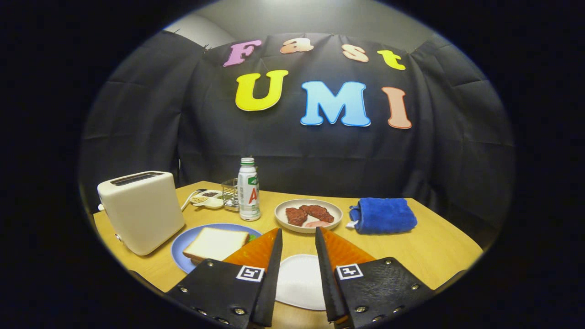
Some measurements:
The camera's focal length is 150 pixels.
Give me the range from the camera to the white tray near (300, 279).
About 0.183 meters.

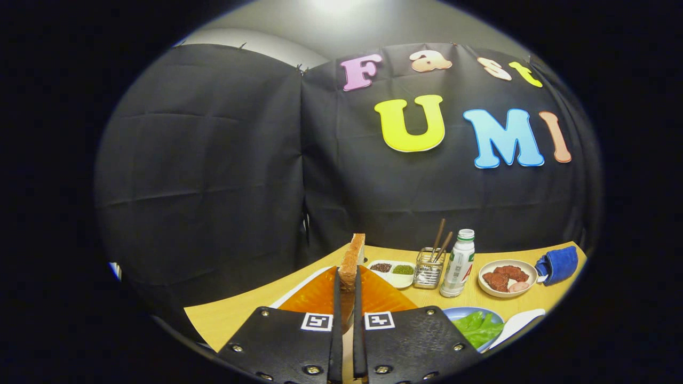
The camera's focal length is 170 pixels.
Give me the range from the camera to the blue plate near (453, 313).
About 0.223 meters.

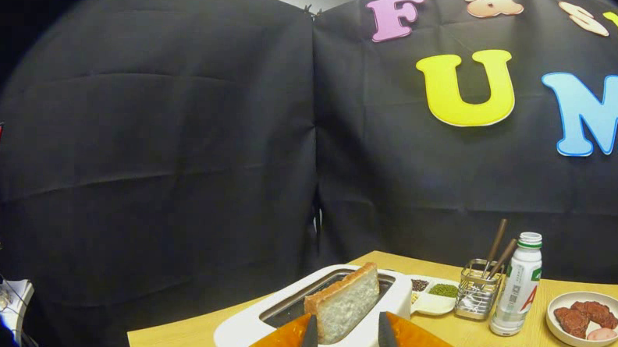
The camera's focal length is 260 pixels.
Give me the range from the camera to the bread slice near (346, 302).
About 0.168 meters.

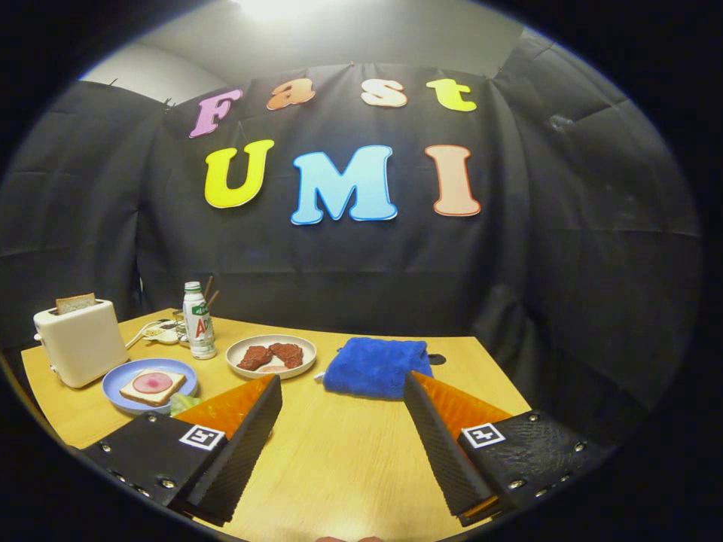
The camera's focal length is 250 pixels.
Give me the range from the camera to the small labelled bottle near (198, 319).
About 0.455 meters.

